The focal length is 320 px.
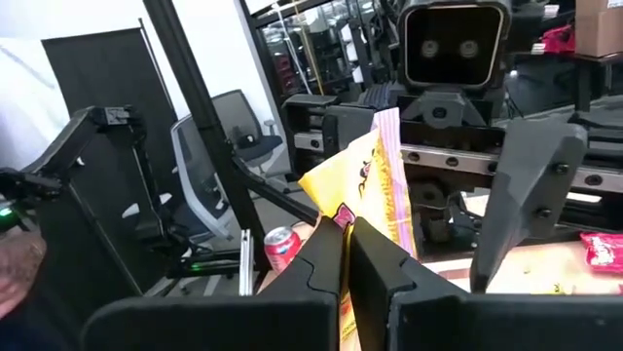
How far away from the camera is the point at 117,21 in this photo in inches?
80.17

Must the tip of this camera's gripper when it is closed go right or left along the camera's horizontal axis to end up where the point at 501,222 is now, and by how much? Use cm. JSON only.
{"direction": "right", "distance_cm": 5.7}

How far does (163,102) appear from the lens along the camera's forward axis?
2.228 m

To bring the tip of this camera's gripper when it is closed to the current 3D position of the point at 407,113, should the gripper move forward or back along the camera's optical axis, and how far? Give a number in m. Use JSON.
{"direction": "forward", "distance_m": 0.069}

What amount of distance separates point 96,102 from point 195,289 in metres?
1.306

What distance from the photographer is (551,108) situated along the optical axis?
303.3 centimetres

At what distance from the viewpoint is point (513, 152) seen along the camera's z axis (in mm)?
137

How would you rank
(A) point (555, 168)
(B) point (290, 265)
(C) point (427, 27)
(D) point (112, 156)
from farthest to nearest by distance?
(D) point (112, 156) > (C) point (427, 27) > (A) point (555, 168) > (B) point (290, 265)

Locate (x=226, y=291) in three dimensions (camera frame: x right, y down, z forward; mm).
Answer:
(-577, 729, 1991)

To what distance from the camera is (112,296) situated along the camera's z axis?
1977 millimetres

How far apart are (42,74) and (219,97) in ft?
5.425

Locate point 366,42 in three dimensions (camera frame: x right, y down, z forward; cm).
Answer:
(33.3, -90.4, 214.1)

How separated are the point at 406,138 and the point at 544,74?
141.50 inches

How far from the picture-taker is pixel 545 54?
233.0cm

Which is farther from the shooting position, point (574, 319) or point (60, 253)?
point (60, 253)

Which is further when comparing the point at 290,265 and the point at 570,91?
the point at 570,91

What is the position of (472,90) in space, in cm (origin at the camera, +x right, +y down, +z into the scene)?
(8.4, -4.6, 17.1)

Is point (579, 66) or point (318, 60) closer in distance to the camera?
point (579, 66)

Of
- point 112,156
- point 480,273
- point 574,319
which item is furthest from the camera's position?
point 112,156

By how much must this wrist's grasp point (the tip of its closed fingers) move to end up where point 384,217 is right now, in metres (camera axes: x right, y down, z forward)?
(0.015, -0.002, 0.011)

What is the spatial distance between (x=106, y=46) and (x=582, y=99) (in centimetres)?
309.3

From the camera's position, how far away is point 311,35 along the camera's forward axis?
3.374 m

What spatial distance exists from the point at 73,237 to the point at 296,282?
224.3 centimetres

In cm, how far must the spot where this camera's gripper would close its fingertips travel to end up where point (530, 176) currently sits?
8.0

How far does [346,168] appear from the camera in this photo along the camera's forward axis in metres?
0.106

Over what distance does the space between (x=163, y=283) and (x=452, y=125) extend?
100.92 inches

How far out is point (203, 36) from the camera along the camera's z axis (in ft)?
10.458
